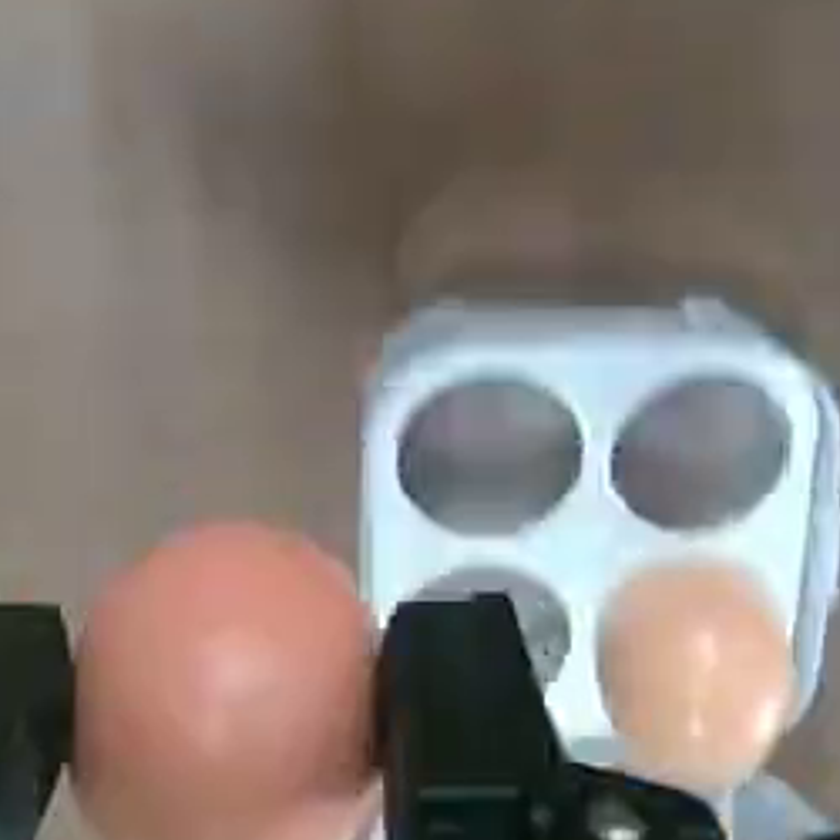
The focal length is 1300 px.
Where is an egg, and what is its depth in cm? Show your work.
Pixel: (223, 777)
Opposite edges: (76, 712), (368, 718)
Apparent span = √((368 − 76)² + (718 − 712)²) = 292 px
Physical span ≈ 2.9 cm
Depth = focal length × physical span ÷ apparent span = 1300 × 2.9 ÷ 292 = 12.9 cm
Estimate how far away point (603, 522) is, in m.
0.288
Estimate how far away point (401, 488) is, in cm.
28.5
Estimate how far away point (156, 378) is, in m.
0.307
